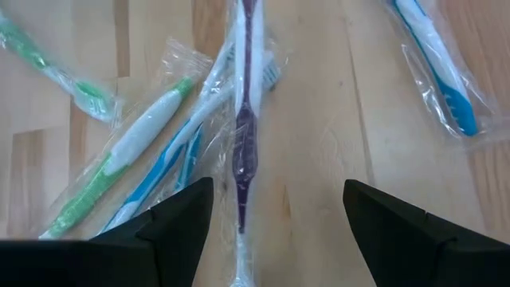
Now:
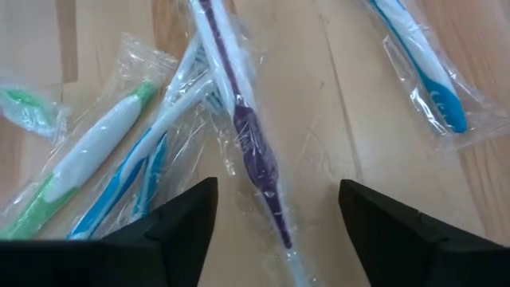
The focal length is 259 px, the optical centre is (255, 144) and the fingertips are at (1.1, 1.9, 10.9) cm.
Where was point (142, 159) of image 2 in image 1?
[182, 144]
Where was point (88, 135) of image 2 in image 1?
[137, 123]
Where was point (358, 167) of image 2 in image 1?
[368, 162]
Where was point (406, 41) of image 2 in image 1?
[424, 47]
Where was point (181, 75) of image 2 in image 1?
[215, 72]
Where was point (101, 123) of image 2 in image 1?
[148, 112]
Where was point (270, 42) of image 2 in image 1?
[295, 45]
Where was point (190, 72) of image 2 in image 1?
[224, 71]
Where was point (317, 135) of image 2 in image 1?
[333, 130]
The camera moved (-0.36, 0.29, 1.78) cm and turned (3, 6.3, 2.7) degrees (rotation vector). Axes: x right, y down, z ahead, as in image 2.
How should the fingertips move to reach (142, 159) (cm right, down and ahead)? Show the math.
In image 1: (182, 144)
Lens distortion: small
Corrected for the turn = (182, 144) rotated by (-3, -6.3, -2.7) degrees = (150, 162)
Disparity in x = 150 - 142 = 8 px, too small to triangulate
Depth ~ 11.3 cm
Right of the camera = (x - centre x) * depth / focal length = (142 - 255) * 11.3 / 259 = -4.9 cm
Down from the camera = (y - centre y) * depth / focal length = (159 - 144) * 11.3 / 259 = 0.7 cm
From the fingertips = (right, down, depth) - fingertips = (-4.9, 0.7, 11.3) - (1.1, 1.9, 10.9) = (-6.0, -1.2, 0.4) cm
Would the fingertips close on that exact spot? no
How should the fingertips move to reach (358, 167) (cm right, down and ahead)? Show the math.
In image 1: (368, 162)
Lens distortion: small
Corrected for the turn = (368, 162) rotated by (-3, -6.3, -2.7) degrees = (337, 170)
Disparity in x = 337 - 358 = -21 px
Pixels from centre = 337 - 255 = 82 px
Depth = (focal length * move right - pixels from centre * move ahead) / disparity = (259 * (-0.36) - 82 * 1.78) / (-21) = (-93.24 - 145.96) / (-21) = -239.2 / (-21) = 11.4 cm
Right of the camera = (x - centre x) * depth / focal length = (358 - 255) * 11.4 / 259 = 4.5 cm
Down from the camera = (y - centre y) * depth / focal length = (167 - 144) * 11.4 / 259 = 1.0 cm
From the fingertips = (right, down, depth) - fingertips = (4.5, 1.0, 11.4) - (1.1, 1.9, 10.9) = (3.4, -0.9, 0.5) cm
Would the fingertips close on that exact spot? maybe
